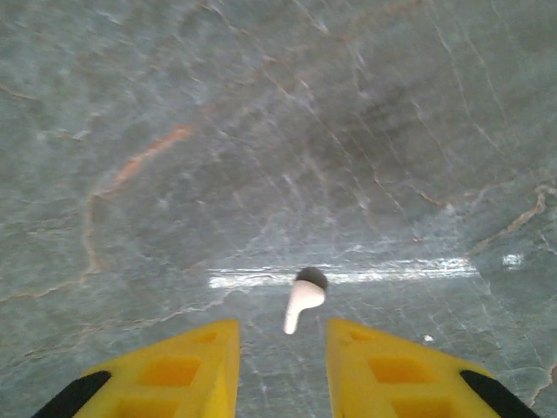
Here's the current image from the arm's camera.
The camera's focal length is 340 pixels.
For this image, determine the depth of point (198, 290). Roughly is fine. Estimated at 19 cm.
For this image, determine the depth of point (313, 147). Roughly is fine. Estimated at 15 cm.
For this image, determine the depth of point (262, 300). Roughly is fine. Estimated at 18 cm.
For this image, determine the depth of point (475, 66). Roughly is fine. Estimated at 13 cm.
